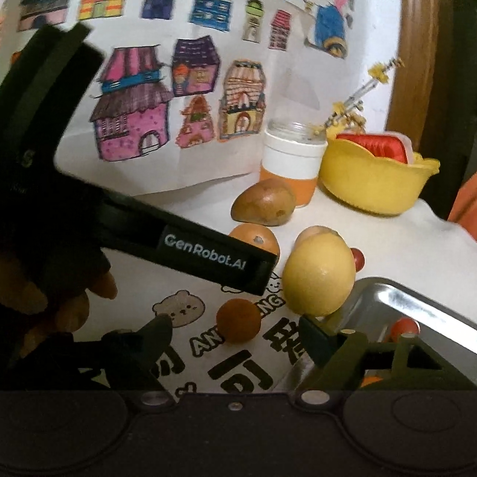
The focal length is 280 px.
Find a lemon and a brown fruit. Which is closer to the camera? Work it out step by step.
Lemon: at (319, 272), depth ≈ 18.2 cm
Brown fruit: at (268, 202), depth ≈ 28.7 cm
Compare the depths: 18.2 < 28.7
Answer: lemon
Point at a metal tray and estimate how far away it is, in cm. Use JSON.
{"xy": [375, 303], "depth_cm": 21.9}
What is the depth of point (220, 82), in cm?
25.7
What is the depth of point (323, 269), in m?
0.181
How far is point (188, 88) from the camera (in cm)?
23.4
